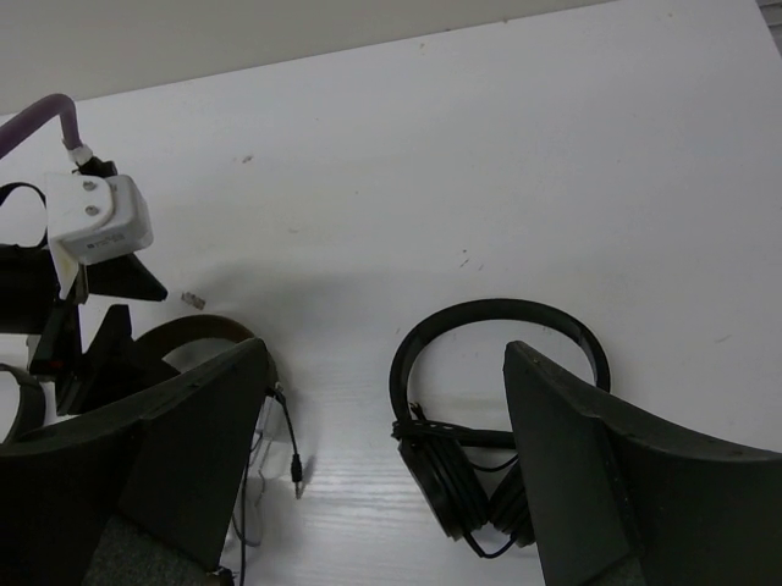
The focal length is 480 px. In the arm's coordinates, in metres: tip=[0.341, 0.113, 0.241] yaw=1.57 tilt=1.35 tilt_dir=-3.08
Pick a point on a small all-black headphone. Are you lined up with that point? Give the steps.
Small all-black headphone: pixel (438, 464)
Spot straight below the gripper: (460, 440)
Gap right in the image ≈ -0.014 m
Gap up in the image ≈ -0.014 m
Image right, in the arm's axes = (cos(yaw), sin(yaw)) = (cos(1.57), sin(1.57)) = (0.001, 1.000)
Image up, in the arm's axes = (-sin(yaw), cos(yaw)) = (-1.000, 0.001)
Move = gap right × image right + gap up × image up = -0.014 × (0.001, 1.000) + (-0.014) × (-1.000, 0.001) = (0.014, -0.014) m
Goal = tip + move = (0.341, 0.113) + (0.014, -0.014) = (0.355, 0.099) m
Length of the move = √(0.014² + (-0.014)²) = 0.01980 m
Lined up (within 0.02 m)? 0.01980 < 0.02, so yes
